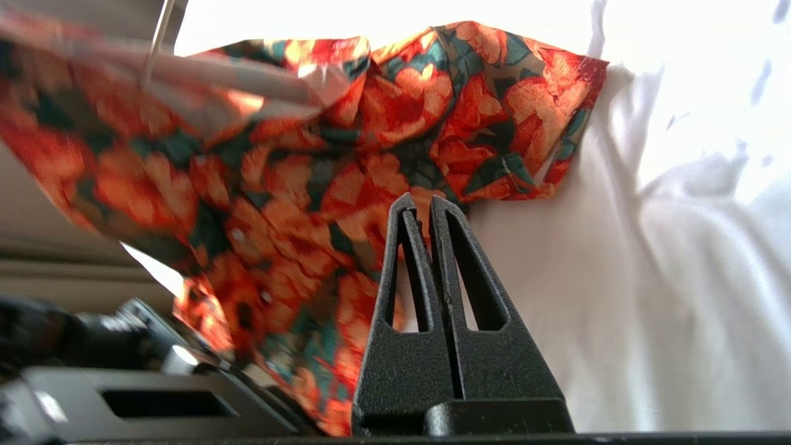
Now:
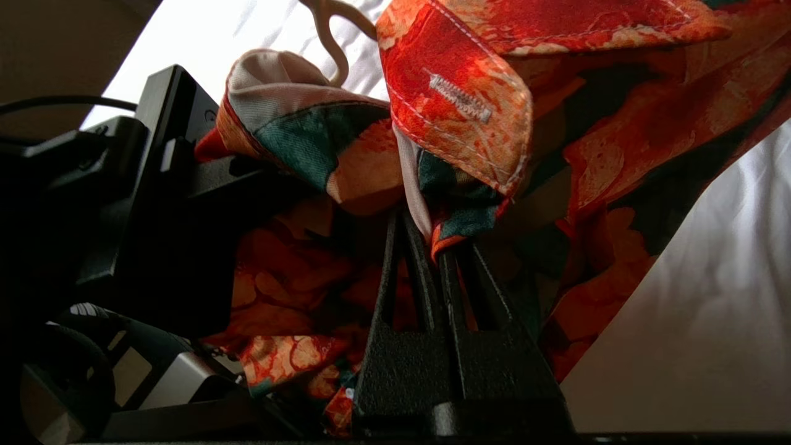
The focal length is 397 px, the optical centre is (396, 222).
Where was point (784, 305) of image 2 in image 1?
[617, 170]
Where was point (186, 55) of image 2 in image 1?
hidden
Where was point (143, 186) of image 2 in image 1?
out of view
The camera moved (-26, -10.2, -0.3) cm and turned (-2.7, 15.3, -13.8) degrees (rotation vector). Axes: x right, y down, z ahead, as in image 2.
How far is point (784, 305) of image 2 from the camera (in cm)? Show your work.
Same point in image 1: (617, 170)
Lens distortion: too large to triangulate
Estimated depth ≈ 35.9 cm
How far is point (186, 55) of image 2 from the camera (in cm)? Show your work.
Same point in image 1: hidden, so can't triangulate
Estimated depth ≈ 62.9 cm
